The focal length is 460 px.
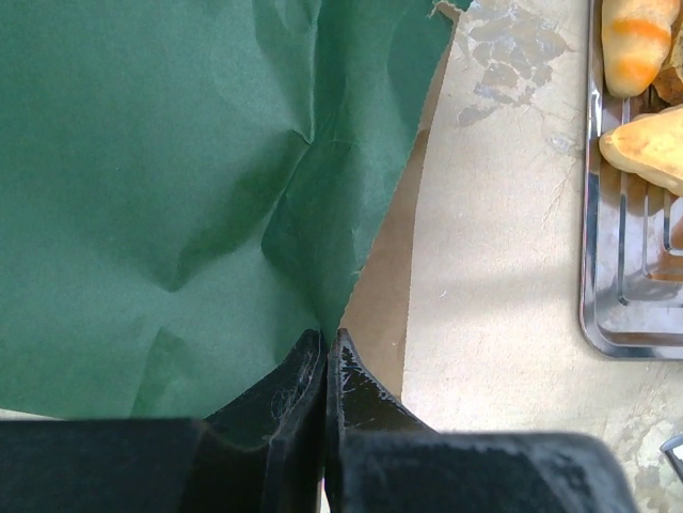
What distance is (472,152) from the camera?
0.340 meters

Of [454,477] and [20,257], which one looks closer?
[454,477]

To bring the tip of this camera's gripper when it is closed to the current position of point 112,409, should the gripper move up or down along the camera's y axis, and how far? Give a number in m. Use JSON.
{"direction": "down", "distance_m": 0.071}

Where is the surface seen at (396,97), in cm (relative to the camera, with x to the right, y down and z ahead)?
(1.8, -5.1, 14.8)

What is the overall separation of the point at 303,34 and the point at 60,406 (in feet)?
0.893

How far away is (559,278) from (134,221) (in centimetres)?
30.8

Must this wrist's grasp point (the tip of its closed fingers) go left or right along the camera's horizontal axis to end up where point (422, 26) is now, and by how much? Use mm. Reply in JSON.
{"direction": "right", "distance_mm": 30}

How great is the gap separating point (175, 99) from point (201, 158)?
40 mm

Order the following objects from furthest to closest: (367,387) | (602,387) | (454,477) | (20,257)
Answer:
(602,387)
(20,257)
(367,387)
(454,477)

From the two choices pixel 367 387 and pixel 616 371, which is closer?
pixel 367 387

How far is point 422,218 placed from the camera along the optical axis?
33.1 centimetres

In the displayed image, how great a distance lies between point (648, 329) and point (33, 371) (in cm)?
44.6

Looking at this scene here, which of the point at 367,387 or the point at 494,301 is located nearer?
the point at 367,387

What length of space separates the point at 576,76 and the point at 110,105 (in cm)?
34.1

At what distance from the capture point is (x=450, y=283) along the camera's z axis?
1.098ft

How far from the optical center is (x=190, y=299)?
0.300 meters

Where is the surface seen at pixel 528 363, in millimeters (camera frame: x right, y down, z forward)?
(143, 82, 346)

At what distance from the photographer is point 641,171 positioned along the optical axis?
0.335 meters

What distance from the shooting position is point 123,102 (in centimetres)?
28.7

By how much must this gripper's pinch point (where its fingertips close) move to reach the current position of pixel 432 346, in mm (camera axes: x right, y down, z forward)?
(70, 40, 183)

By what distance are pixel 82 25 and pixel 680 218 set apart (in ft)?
1.526

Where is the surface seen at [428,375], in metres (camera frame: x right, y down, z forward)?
(0.063, 0.086, 0.330)

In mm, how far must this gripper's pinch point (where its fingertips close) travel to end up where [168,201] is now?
188

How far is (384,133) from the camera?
0.480ft

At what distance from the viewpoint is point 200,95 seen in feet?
0.955

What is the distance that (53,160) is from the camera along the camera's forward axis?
0.283 metres

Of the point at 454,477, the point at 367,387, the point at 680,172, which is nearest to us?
the point at 454,477
